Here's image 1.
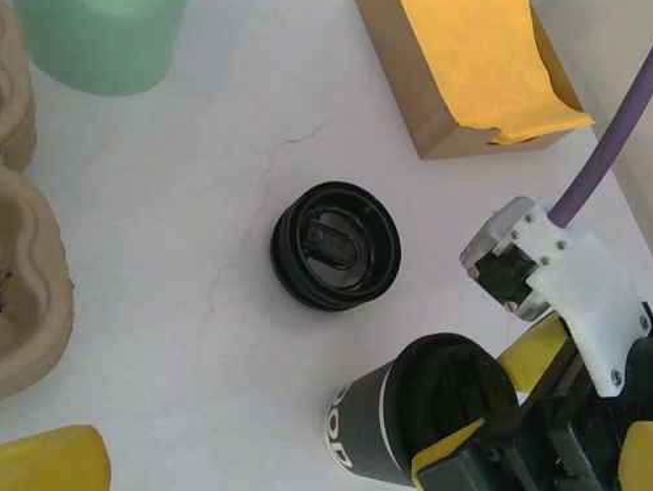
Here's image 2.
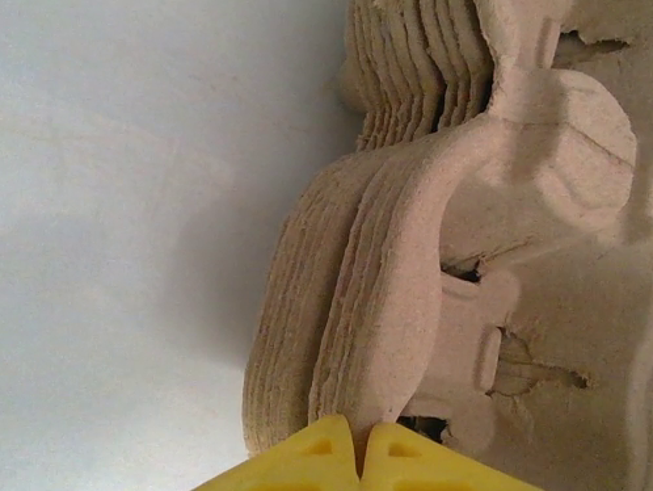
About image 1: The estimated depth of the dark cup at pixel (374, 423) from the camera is 272 mm.
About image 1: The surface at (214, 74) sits 427 mm from the camera.
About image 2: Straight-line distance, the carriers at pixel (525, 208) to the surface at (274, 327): 68 mm.
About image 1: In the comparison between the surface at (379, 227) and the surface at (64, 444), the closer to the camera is the surface at (64, 444).
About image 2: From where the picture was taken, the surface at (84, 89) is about 156 mm away.
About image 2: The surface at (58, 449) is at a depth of 151 mm.
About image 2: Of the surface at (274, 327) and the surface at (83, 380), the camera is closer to the surface at (274, 327).
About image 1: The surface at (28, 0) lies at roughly 320 mm from the camera.
